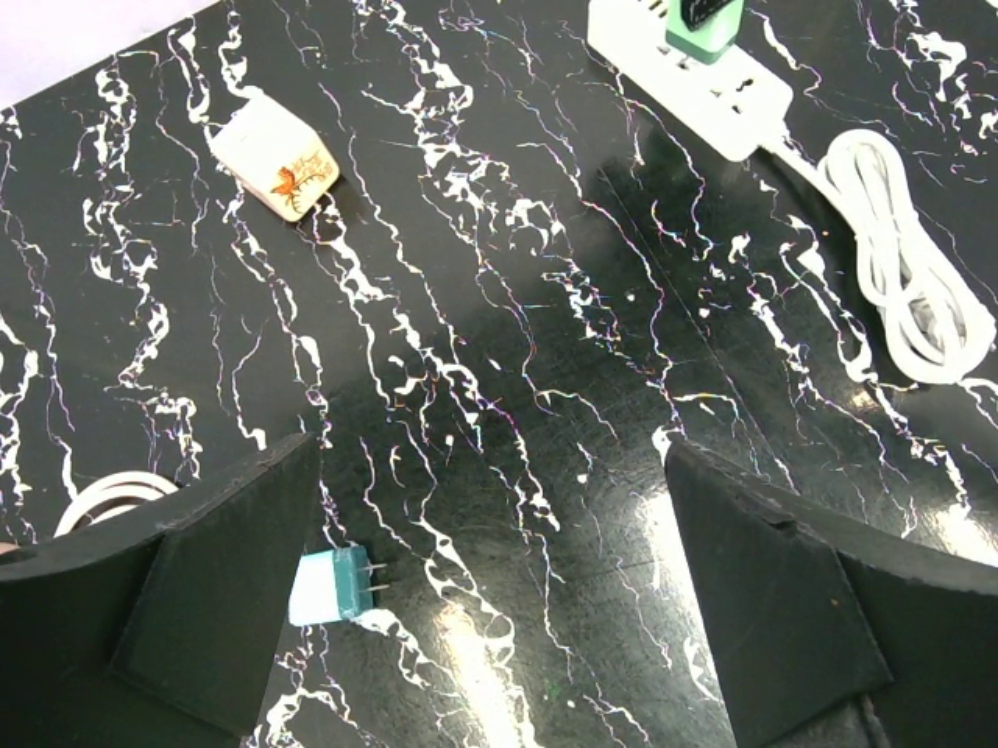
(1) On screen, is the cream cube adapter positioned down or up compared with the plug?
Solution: down
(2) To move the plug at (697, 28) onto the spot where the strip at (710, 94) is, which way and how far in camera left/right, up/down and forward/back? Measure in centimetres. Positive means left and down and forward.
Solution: [-2.0, 2.3, 3.8]
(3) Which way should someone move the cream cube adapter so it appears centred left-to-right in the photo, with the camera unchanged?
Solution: right
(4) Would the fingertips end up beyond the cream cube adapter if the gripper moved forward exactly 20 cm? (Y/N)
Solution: N
